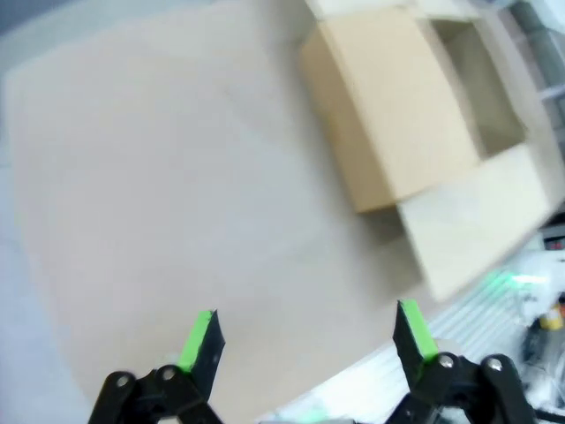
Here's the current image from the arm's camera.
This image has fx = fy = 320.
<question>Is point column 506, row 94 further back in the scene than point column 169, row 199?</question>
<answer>yes</answer>
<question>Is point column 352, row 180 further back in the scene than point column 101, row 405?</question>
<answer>yes</answer>
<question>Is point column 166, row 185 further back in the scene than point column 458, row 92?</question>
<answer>no</answer>
